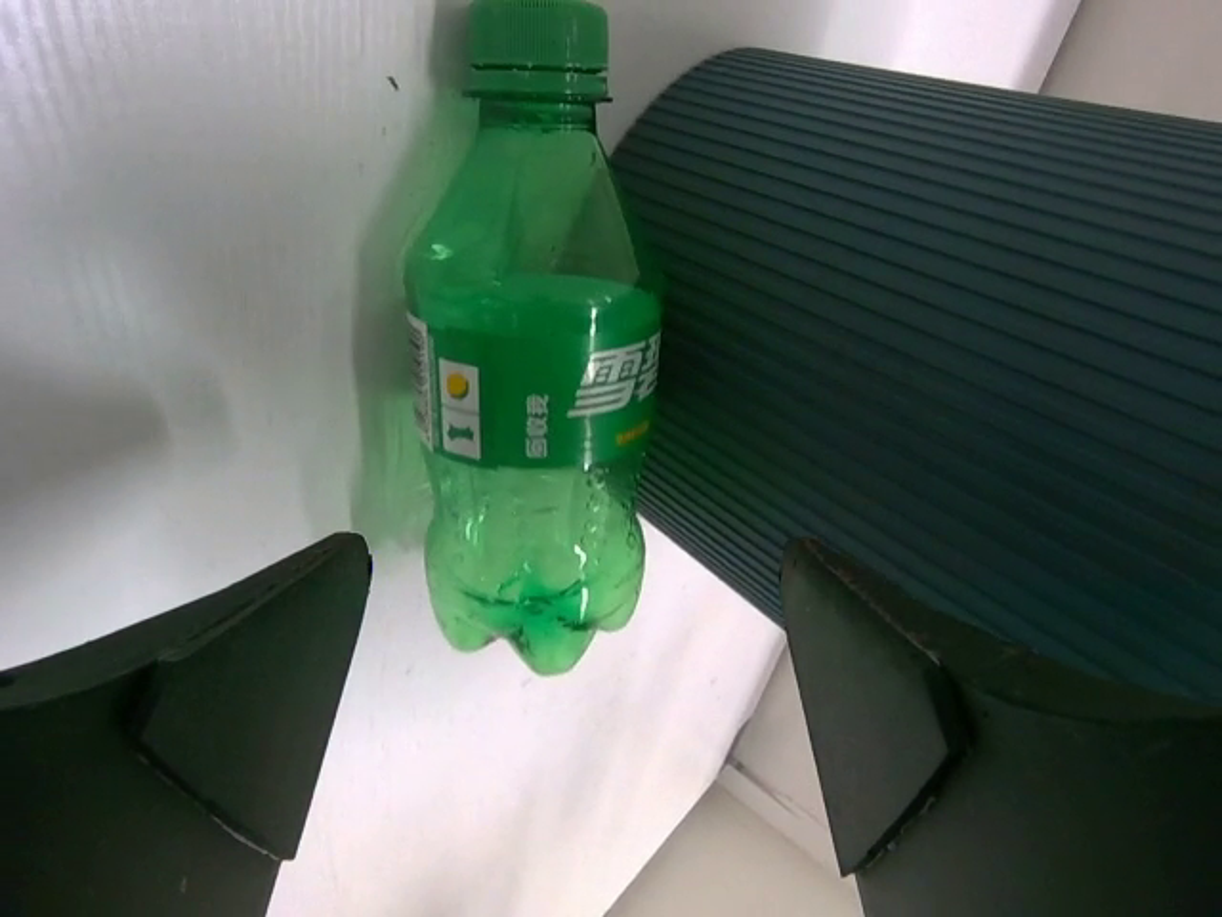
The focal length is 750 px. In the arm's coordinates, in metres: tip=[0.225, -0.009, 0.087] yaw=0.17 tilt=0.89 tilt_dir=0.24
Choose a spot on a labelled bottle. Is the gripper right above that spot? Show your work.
Labelled bottle: at (531, 277)
Spot straight below the gripper: (342, 394)
Error right in the picture ≈ 0.035 m
Error up in the picture ≈ 0.027 m
Picture right, in the arm's axes = (cos(yaw), sin(yaw)) = (cos(0.17), sin(0.17)) = (0.986, 0.169)
Picture up, in the arm's axes = (-sin(yaw), cos(yaw)) = (-0.169, 0.986)
Move = error right × picture right + error up × picture up = 0.035 × (0.986, 0.169) + 0.027 × (-0.169, 0.986) = (0.030, 0.033) m
Target = tip + move = (0.225, -0.009) + (0.030, 0.033) = (0.255, 0.024) m
Length of the move = √(0.030² + 0.033²) = 0.045 m
Lined up (within 0.02 m)? 0.045 ≥ 0.02, so no
